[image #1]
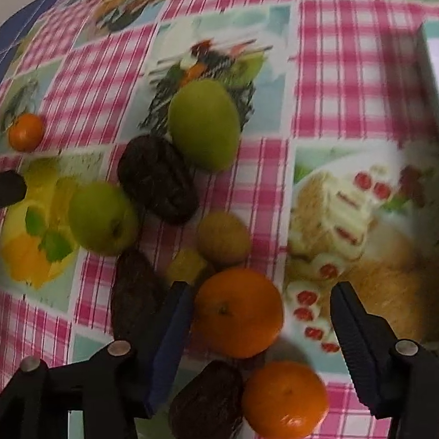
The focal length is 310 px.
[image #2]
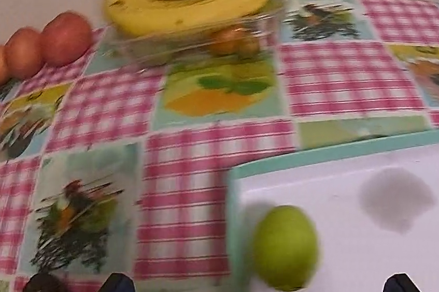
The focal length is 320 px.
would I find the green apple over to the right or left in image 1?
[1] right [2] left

[2] left

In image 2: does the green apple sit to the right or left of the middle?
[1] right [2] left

[1] right

